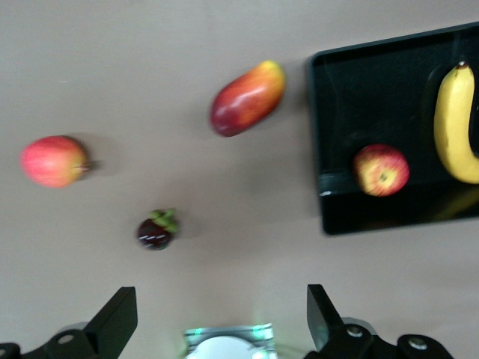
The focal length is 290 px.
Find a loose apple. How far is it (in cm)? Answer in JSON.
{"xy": [52, 160], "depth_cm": 41.0}
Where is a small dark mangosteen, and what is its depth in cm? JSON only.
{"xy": [156, 230], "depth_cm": 48.0}
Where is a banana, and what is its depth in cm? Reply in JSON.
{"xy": [455, 123], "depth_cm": 39.3}
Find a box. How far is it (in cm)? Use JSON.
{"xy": [374, 97], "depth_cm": 41.6}
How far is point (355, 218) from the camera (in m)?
0.42
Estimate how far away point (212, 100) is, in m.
0.43
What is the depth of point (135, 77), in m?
0.42
